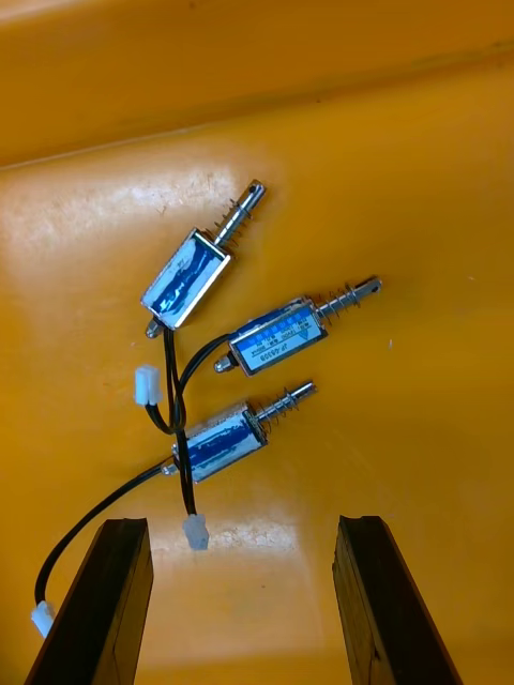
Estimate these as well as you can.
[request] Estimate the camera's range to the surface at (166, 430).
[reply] 15.5cm.
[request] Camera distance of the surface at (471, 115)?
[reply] 13.1cm.
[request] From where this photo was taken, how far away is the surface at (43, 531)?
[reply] 17.4cm.
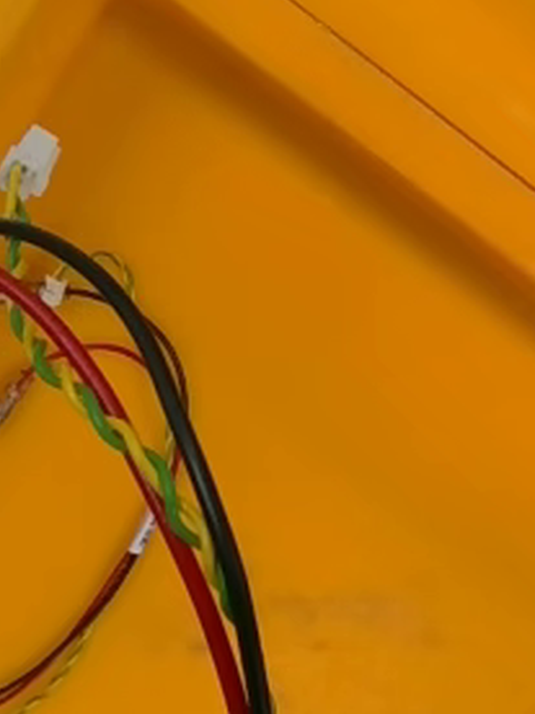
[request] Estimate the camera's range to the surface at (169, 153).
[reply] 29.5cm.
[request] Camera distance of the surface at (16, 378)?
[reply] 31.2cm.
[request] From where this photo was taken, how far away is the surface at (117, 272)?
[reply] 30.4cm.
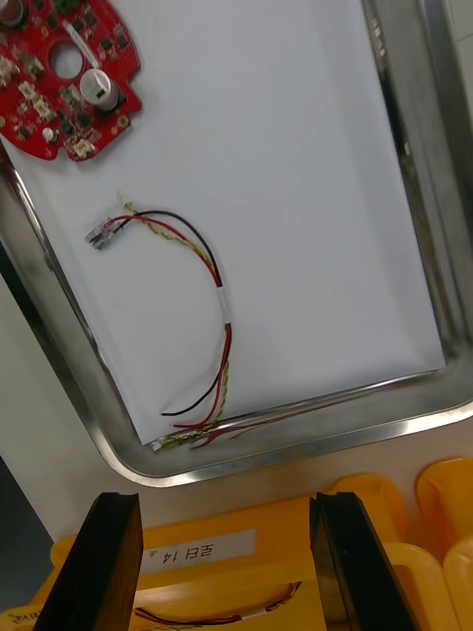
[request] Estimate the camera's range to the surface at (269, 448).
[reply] 24.5cm.
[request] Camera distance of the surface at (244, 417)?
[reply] 26.8cm.
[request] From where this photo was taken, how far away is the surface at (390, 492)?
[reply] 26.6cm.
